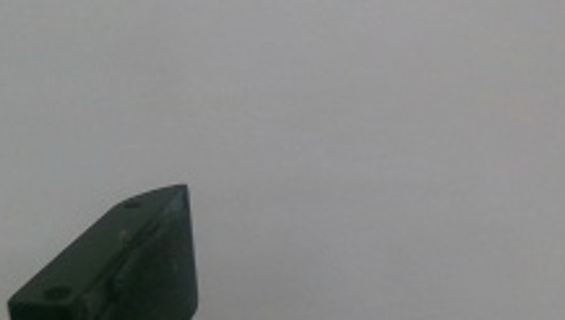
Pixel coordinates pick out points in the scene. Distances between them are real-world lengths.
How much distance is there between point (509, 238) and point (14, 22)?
21.3 cm

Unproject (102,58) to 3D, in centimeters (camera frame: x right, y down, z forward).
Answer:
(-7.0, -4.0, 24.0)

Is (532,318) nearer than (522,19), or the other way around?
(532,318)

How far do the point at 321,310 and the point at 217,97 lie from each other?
10.1cm

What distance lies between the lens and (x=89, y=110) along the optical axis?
0.714ft

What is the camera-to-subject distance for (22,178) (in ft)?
0.633

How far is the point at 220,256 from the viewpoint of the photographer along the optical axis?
0.179 m

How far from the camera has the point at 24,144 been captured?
20.3 centimetres

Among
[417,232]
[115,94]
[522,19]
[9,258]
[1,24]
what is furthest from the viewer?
[522,19]

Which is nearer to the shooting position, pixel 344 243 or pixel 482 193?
pixel 344 243

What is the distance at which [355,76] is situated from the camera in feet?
0.826

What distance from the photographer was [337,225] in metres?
0.192

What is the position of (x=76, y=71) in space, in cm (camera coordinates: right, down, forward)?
(-7.8, -3.3, 23.2)

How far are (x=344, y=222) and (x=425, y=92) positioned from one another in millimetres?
88

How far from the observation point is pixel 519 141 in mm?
235

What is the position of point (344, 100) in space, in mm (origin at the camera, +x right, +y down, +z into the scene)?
(27, -25, 239)

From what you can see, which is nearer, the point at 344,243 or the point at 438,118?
the point at 344,243

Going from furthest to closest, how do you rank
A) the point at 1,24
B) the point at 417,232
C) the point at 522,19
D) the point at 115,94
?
the point at 522,19, the point at 1,24, the point at 115,94, the point at 417,232

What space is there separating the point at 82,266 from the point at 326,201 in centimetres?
13.2

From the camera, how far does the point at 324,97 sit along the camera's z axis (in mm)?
239

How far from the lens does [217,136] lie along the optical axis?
0.708ft

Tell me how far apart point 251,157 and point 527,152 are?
0.383 ft

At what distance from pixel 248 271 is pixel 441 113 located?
0.384 ft
